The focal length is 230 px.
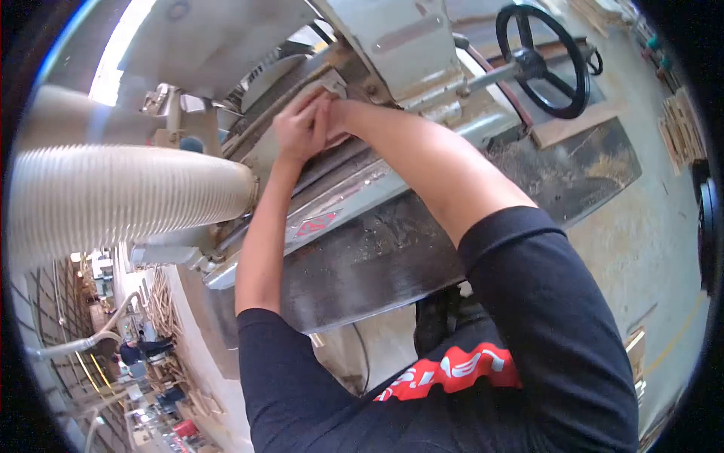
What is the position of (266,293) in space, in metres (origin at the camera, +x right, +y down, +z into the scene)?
(-0.128, 0.075, 0.286)

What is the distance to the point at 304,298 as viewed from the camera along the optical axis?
2.155 ft

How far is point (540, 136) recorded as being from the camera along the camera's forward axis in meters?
0.369

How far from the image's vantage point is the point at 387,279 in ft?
1.842

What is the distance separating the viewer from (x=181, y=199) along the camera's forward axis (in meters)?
0.315

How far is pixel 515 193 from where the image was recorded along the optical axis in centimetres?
14.1

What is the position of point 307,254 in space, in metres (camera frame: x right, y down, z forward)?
(-0.152, 0.048, 0.643)

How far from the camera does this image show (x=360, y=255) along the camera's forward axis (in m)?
0.583

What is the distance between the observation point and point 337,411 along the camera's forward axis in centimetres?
19.1

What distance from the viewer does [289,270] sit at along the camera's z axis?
2.214 ft

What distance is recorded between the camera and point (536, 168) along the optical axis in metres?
0.403

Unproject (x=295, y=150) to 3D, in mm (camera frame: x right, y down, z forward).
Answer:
(-104, -135, 334)
